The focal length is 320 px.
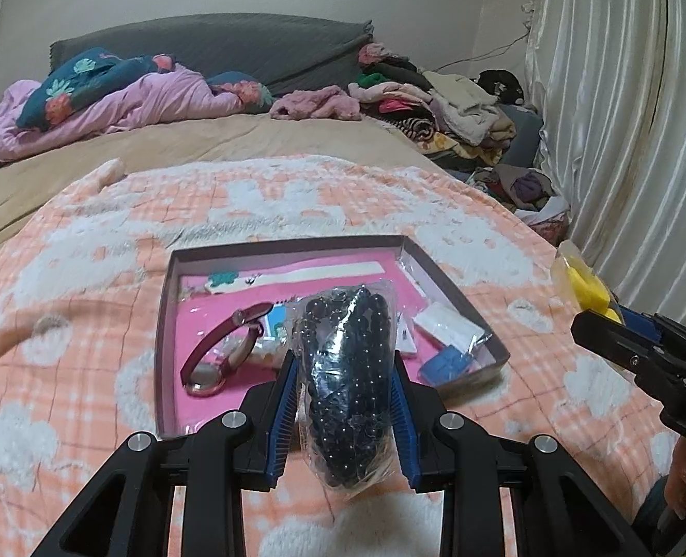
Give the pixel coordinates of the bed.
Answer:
[57, 420]

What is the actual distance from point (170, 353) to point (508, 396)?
322 millimetres

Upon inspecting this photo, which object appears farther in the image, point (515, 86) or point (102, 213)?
point (515, 86)

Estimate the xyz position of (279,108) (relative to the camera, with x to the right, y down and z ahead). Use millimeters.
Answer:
(-276, -746, 1234)

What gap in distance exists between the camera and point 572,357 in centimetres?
32.0

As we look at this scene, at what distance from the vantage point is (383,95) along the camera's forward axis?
1.456 m

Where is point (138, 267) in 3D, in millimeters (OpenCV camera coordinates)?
(-253, -15, 337)

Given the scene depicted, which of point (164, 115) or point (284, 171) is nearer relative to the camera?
point (284, 171)

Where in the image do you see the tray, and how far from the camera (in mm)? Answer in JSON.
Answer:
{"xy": [163, 327], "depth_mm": 247}

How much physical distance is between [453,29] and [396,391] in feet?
8.677

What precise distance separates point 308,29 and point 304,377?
7.034 ft

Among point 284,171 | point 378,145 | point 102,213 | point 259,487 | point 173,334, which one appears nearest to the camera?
point 259,487

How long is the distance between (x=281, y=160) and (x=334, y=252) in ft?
1.389

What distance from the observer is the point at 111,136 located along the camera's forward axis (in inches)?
37.30

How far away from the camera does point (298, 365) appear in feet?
0.343

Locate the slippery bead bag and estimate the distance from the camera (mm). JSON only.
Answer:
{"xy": [347, 384], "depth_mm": 93}

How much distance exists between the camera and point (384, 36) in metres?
1.717

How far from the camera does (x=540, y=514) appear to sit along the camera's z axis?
43mm

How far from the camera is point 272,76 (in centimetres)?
160.9

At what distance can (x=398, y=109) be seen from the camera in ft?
4.856
